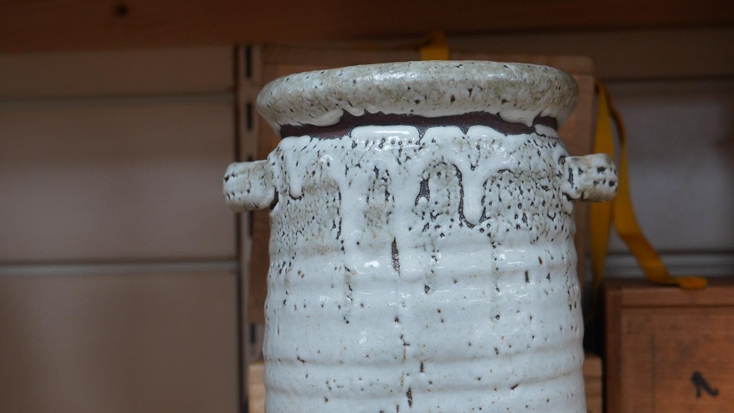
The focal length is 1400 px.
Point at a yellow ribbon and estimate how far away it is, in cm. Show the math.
Pixel: (625, 208)
Edges: (595, 83), (651, 283)
Size in pixels = sqrt((651 - 595)^2 + (283 - 83)^2) = 208 px
Physical size ≈ 9.1 cm
Distance = focal length * physical size / size in pixels = 1400 * 9.1 / 208 = 61.2 cm
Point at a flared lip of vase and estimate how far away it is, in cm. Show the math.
Pixel: (420, 94)
Edges: (257, 99), (578, 88)
Size in pixels = sqrt((578 - 257)^2 + (99 - 88)^2) = 321 px
Physical size ≈ 10.9 cm
Distance = focal length * physical size / size in pixels = 1400 * 10.9 / 321 = 47.5 cm
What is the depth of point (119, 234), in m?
0.758
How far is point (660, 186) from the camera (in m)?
0.732
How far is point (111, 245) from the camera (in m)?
0.758
